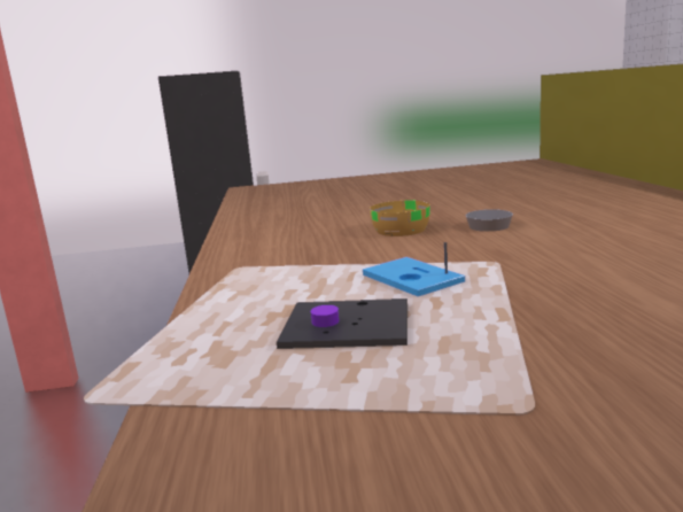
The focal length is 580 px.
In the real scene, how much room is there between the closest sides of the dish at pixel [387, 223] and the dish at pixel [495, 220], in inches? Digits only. 2.7
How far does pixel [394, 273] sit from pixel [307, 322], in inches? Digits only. 7.7
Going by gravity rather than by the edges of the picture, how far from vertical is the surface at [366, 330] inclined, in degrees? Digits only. 90
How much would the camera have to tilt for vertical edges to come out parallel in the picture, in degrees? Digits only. 16
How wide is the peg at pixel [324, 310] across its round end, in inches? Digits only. 1.3
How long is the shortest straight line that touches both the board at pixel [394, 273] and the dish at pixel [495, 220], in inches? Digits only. 8.9
